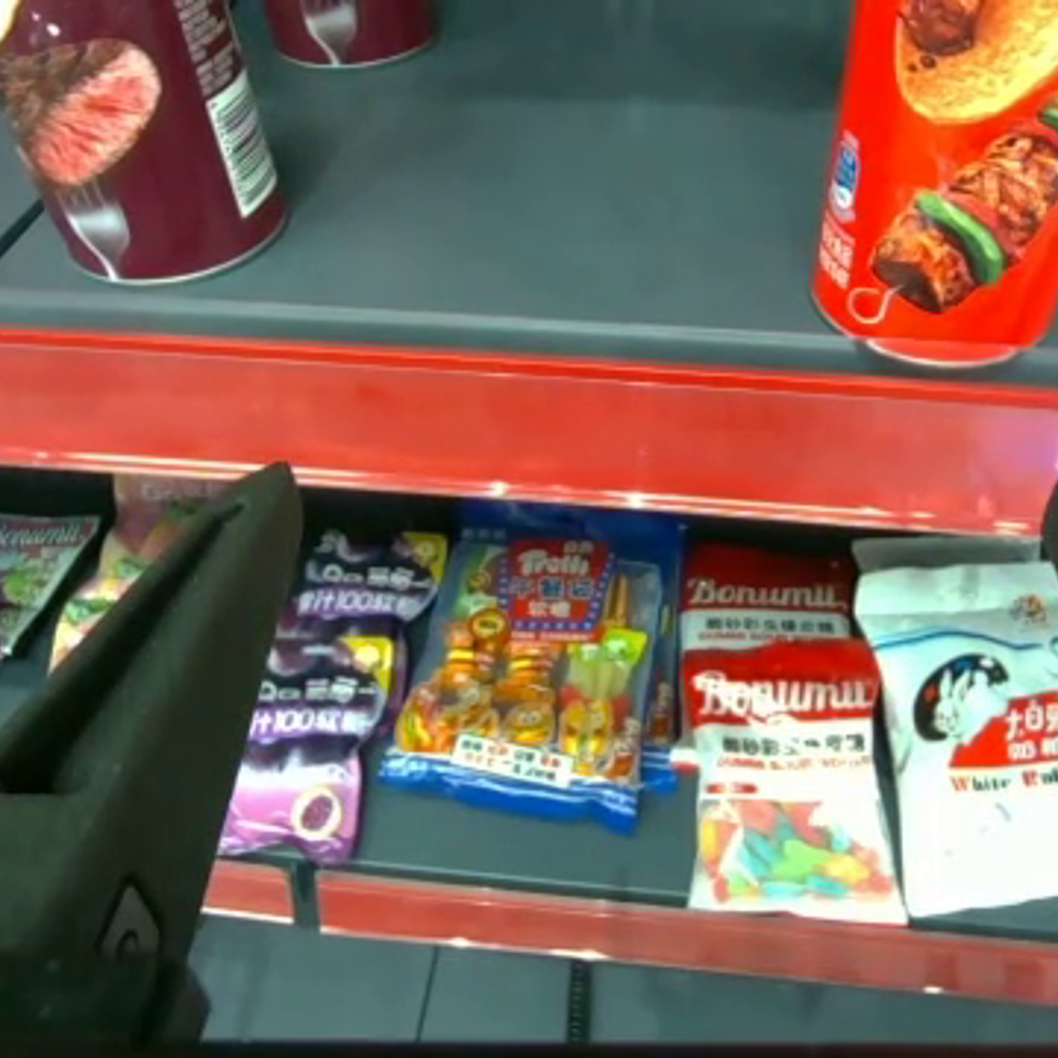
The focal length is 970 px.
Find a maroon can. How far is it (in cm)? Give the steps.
Pixel: (116, 74)
Opposite edges: (21, 153), (247, 89)
Span in the image = sqrt((247 - 21)^2 + (153 - 89)^2) = 235 px
Actual span: about 6.2 cm
Depth = focal length * actual span / span in the image = 970 * 6.2 / 235 = 25.6 cm
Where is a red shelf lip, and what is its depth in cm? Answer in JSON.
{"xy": [827, 953], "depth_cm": 57.1}
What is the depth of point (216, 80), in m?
0.256
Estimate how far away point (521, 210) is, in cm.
30.0
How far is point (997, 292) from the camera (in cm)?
22.9
